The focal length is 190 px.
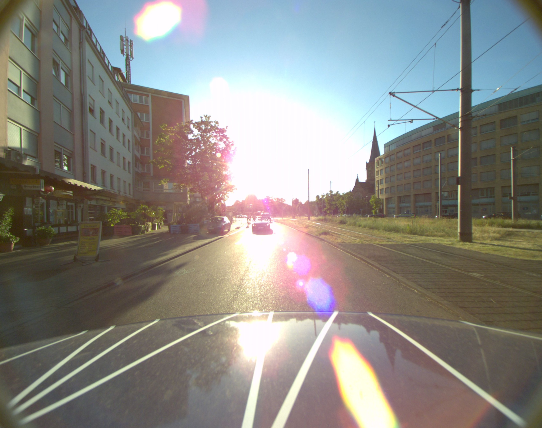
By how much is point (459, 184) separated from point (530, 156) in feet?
170

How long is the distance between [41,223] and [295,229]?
16.8m

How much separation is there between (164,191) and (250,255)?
3048 cm

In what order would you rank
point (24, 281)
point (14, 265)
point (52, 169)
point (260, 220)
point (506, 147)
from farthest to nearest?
point (506, 147)
point (260, 220)
point (52, 169)
point (14, 265)
point (24, 281)

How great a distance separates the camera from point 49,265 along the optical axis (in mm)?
6874

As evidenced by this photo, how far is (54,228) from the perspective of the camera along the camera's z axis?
1176 cm

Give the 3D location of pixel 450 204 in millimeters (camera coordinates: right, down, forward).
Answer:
(44945, -2988, 47974)

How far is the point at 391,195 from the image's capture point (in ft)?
208

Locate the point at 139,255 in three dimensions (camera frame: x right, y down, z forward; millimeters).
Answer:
(-5817, 1743, 8349)

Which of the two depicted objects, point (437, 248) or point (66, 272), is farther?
point (437, 248)

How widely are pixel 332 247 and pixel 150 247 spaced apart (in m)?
9.92

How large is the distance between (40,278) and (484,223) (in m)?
28.4

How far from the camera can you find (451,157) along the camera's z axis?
47.0 metres

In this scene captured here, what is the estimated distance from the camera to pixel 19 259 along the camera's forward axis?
25.0 ft

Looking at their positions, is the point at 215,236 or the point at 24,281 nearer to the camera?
the point at 24,281

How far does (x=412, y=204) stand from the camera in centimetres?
5584

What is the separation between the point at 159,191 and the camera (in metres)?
32.7

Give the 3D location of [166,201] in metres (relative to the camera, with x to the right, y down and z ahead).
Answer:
(-17.96, -2.50, 32.24)

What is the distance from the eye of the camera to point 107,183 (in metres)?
19.1

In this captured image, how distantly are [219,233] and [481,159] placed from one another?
59326 mm

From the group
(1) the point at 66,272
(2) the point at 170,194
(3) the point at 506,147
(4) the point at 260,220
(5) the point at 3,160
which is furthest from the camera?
(3) the point at 506,147

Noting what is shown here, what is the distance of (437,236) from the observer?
11713 millimetres
